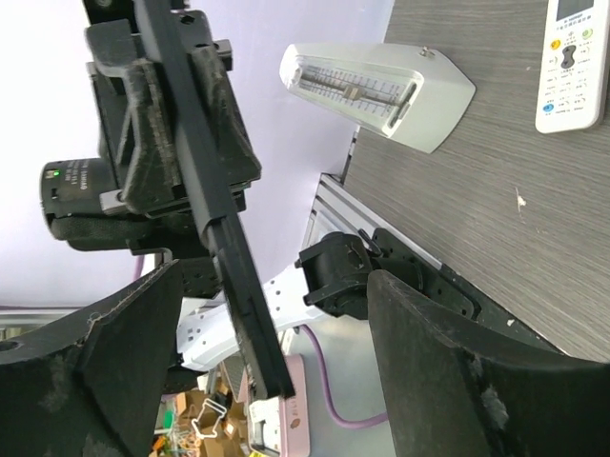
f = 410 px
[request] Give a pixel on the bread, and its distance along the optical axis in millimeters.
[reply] I'd need a view that shows the bread, and this one doesn't.
[request] depth of the remote control
No need to be exact. Answer in a sentence.
[reply] In this image, the depth of the remote control is roughly 339 mm.
